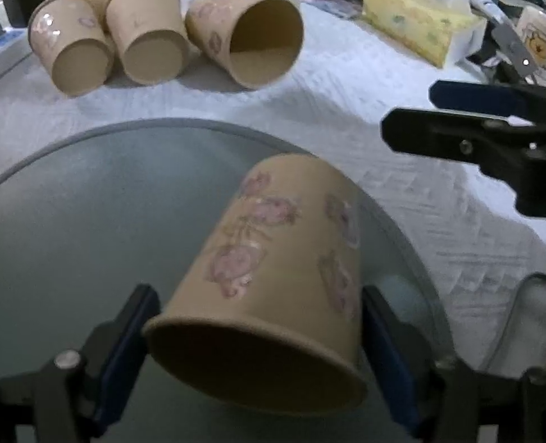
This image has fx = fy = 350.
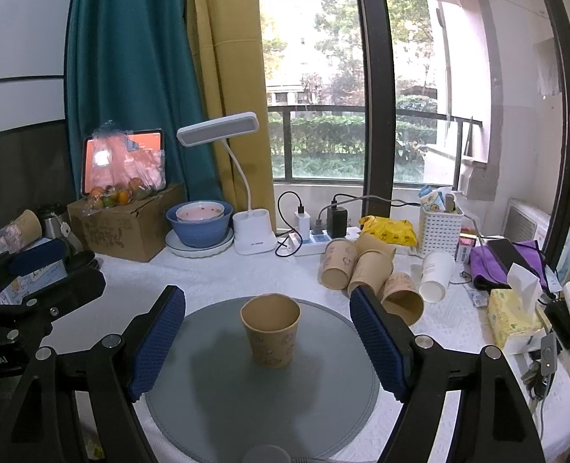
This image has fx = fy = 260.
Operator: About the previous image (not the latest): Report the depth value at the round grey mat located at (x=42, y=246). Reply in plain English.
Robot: From the lens, the round grey mat located at (x=42, y=246) is about 157 mm away.
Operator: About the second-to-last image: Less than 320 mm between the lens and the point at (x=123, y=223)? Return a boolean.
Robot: True
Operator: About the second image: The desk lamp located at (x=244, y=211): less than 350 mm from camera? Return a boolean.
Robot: False
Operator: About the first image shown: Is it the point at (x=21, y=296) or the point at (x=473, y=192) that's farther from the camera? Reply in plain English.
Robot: Of the point at (x=21, y=296) and the point at (x=473, y=192), the one with the larger depth is the point at (x=473, y=192).
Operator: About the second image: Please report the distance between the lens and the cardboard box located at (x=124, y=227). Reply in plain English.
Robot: The camera sees the cardboard box located at (x=124, y=227) at a depth of 511 mm.
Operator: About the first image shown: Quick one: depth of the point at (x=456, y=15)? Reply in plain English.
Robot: The camera sees the point at (x=456, y=15) at a depth of 269 mm.
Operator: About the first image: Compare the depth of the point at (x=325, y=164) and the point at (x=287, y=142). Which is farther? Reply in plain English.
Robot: Of the point at (x=325, y=164) and the point at (x=287, y=142), the camera is farther from the point at (x=287, y=142).
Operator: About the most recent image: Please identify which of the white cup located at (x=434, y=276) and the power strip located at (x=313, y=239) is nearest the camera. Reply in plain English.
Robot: Measured from the camera, the closer of the white cup located at (x=434, y=276) and the power strip located at (x=313, y=239) is the white cup.
